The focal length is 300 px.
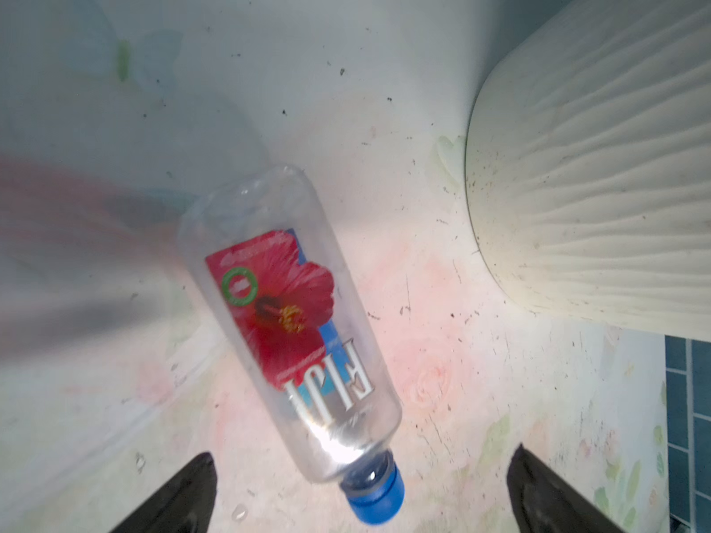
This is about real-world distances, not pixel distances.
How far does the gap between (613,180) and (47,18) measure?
0.255 m

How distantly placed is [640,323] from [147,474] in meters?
0.284

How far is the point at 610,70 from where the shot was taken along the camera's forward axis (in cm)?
14.8

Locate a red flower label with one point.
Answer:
(286, 318)

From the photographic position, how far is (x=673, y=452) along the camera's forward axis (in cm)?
47.5

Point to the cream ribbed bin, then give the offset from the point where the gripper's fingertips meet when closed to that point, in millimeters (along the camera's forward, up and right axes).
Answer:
(637,184), offset (50, 93, 130)

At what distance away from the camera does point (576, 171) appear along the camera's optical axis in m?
0.161

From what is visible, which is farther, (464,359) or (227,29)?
(464,359)

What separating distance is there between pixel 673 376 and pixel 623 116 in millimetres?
565

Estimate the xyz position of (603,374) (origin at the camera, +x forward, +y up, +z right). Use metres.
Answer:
(0.335, -0.118, 0.290)

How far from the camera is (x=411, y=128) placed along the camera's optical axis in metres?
0.212

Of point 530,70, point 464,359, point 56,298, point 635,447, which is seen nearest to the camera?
point 56,298

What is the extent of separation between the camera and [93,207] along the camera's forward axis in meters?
0.132

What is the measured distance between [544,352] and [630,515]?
31.3 cm

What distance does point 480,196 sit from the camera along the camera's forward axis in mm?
221

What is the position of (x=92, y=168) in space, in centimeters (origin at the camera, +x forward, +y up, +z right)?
(13.3, 3.9, -11.2)

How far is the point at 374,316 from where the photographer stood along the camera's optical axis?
194 mm

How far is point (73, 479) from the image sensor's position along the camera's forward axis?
4.84 inches

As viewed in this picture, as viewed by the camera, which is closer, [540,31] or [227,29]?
[227,29]
